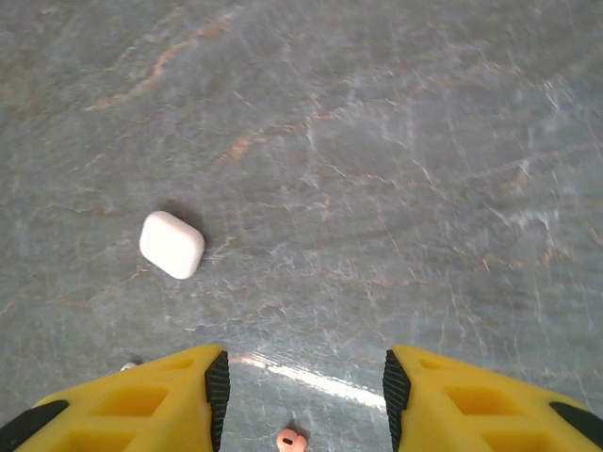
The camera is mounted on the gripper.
(1) what depth is pixel (439, 411) at
Reply in plain English.
Solution: The camera is separated from pixel (439, 411) by 60 mm.
(2) which one closer to camera, pixel (106, 211) or pixel (187, 419)? Reply in plain English.
Solution: Looking at pixel (106, 211) and pixel (187, 419), the camera sits closer to pixel (187, 419).
(3) How far off is pixel (397, 370) from whoever took this picture? Reply in plain English.
Solution: The camera's distance to pixel (397, 370) comes out to 81 mm.
(4) Estimate the camera's range to pixel (300, 97). Reply in plain English.
Solution: From where the picture was taken, pixel (300, 97) is about 265 mm away.
(5) So how far is pixel (100, 76) from pixel (439, 411)? Reply in plain English.
Solution: The segment joining pixel (100, 76) and pixel (439, 411) has a length of 402 mm.
(6) How far into the scene is pixel (100, 76), counting from the camera? Reply in plain English.
Solution: The camera's distance to pixel (100, 76) comes out to 350 mm.
